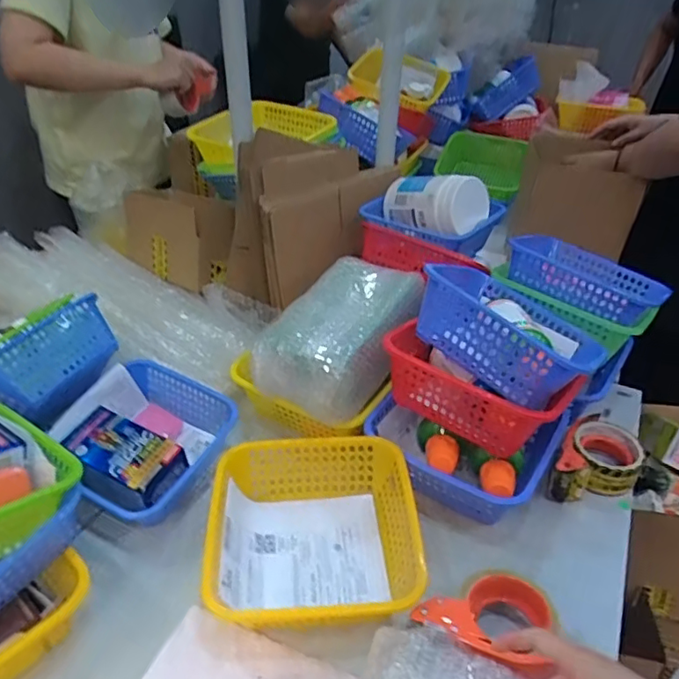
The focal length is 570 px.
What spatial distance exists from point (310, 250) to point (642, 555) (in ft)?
2.595

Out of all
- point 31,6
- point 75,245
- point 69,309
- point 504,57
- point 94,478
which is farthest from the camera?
point 504,57

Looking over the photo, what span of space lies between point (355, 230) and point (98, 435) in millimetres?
565

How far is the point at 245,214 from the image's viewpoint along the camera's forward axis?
0.950 m

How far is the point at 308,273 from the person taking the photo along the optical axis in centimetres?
110.8

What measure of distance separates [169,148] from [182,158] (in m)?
0.042

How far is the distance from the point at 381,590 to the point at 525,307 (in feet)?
1.381

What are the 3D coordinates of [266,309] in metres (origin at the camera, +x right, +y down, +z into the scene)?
(-0.121, -0.050, 0.942)

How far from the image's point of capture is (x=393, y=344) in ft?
2.346

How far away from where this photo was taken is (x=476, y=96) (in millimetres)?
1734

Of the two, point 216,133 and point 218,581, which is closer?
point 218,581

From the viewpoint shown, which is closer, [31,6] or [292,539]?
[292,539]

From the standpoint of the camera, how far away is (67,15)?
1200 mm

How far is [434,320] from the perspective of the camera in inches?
26.87

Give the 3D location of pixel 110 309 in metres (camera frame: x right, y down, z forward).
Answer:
(-0.354, -0.047, 0.884)

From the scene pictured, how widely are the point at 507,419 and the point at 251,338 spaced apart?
417 mm

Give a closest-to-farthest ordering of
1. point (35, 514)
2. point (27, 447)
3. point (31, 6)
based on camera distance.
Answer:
point (35, 514) < point (27, 447) < point (31, 6)

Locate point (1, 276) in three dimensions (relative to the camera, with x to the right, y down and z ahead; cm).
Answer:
(-54.9, -10.2, 92.8)

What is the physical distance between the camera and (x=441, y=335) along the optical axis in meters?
0.686

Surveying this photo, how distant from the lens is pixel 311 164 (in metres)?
1.023

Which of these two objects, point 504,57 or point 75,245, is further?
point 504,57

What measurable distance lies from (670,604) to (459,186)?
2.704 feet

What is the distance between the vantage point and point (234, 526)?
26.29 inches
